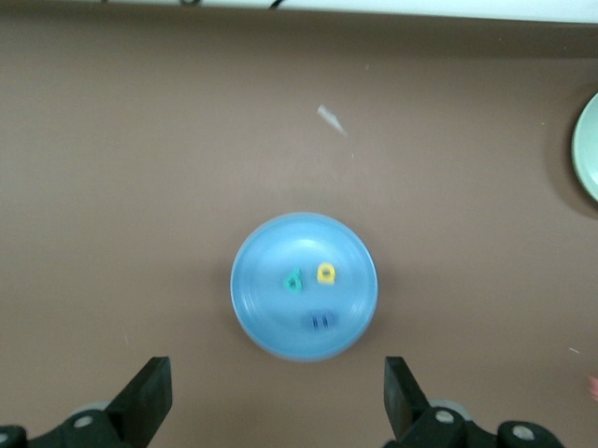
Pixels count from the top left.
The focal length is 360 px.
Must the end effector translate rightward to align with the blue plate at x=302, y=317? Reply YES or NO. YES
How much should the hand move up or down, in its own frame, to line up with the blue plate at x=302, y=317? down by 0.094 meters
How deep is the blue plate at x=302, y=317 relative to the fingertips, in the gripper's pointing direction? roughly 0.339 meters
